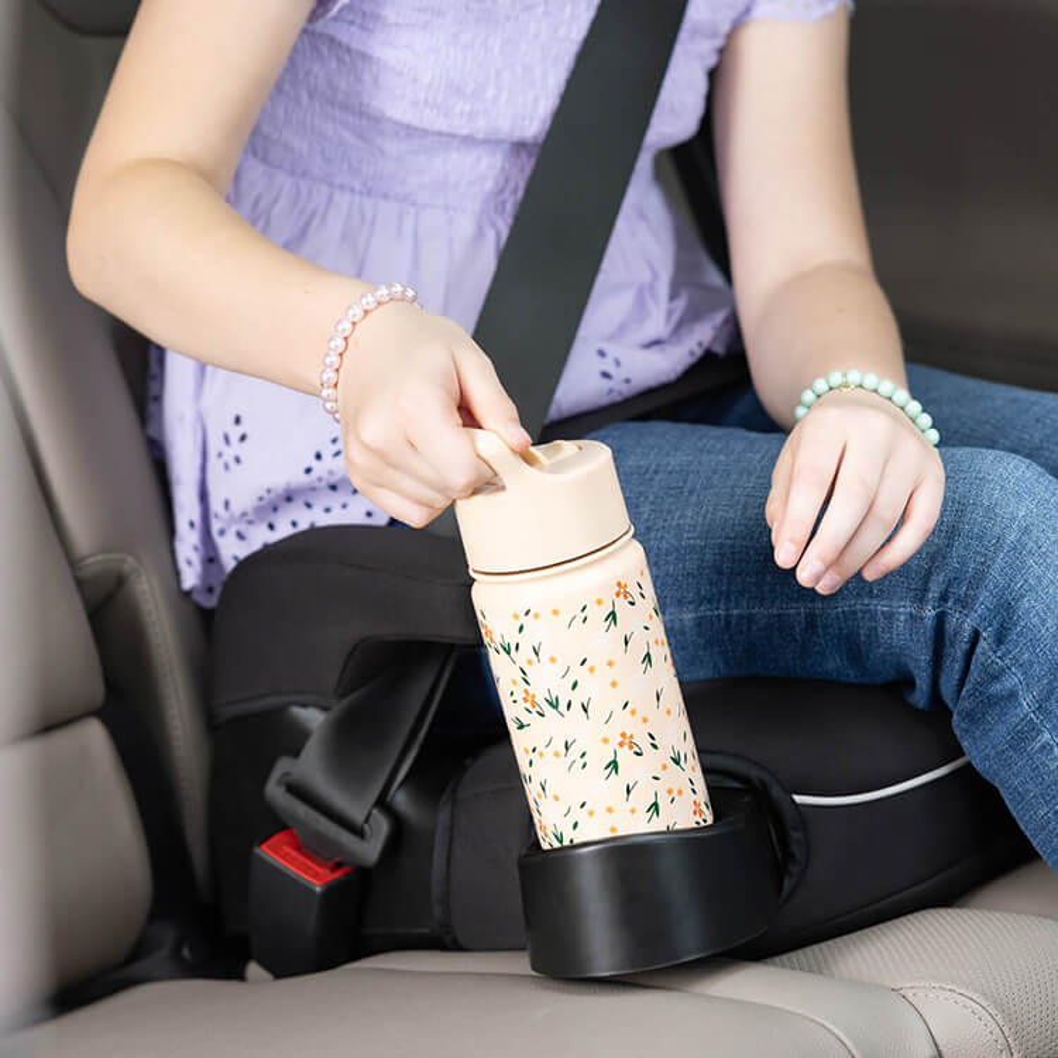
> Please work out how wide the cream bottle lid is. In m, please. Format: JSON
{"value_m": 0.062}
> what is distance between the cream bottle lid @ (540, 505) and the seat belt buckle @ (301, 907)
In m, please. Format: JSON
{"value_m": 0.313}
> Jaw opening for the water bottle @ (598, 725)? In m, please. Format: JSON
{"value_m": 0.069}
